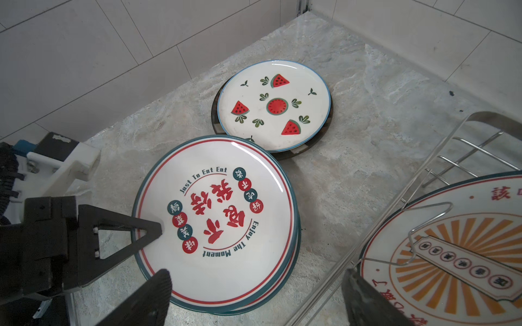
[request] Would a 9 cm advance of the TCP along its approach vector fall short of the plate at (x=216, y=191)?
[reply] yes
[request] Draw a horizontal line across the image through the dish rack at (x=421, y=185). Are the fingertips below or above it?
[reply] below
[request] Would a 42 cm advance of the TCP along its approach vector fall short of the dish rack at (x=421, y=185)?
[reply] no
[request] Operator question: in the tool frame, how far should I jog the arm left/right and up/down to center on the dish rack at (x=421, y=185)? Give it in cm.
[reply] right by 26.1 cm / down by 4.9 cm
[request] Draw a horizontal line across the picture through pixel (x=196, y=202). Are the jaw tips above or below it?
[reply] below
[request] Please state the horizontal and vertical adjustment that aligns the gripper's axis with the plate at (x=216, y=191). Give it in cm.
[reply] left by 4.9 cm / down by 5.5 cm
